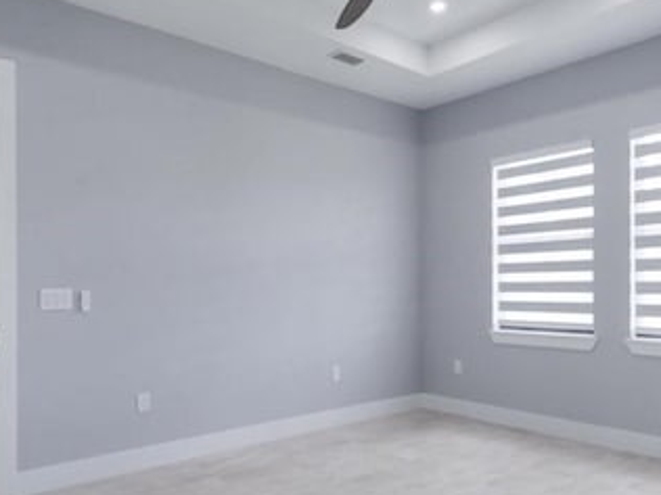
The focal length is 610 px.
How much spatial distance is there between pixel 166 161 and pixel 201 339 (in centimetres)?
128

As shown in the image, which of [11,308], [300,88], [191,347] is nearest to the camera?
[11,308]

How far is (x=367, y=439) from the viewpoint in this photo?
468cm

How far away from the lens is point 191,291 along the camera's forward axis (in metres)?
4.35

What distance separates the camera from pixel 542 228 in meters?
4.96

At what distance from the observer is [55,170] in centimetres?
378

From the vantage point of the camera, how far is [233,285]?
4.58 m

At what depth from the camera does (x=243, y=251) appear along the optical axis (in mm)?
4659

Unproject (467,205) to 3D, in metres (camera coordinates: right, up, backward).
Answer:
(1.25, 0.37, -5.55)

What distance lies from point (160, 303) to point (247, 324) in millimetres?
739

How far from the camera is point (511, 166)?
524 cm

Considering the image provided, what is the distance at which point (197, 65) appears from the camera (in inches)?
177

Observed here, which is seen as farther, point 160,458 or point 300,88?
point 300,88

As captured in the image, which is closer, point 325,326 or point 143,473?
point 143,473

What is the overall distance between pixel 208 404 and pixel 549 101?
3560 mm

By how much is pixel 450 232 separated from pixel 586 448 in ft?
7.34

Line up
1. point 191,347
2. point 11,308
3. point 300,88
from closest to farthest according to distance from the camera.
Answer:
point 11,308
point 191,347
point 300,88

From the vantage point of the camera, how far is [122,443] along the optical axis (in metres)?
3.91

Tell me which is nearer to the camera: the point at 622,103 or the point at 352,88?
the point at 622,103

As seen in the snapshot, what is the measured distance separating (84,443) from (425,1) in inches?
146

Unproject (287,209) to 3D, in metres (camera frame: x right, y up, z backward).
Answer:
(-0.34, 0.29, -4.97)

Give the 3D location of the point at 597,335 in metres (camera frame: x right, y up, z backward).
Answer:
(2.01, -0.67, -4.50)

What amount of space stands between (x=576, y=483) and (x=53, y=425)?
3.19 m
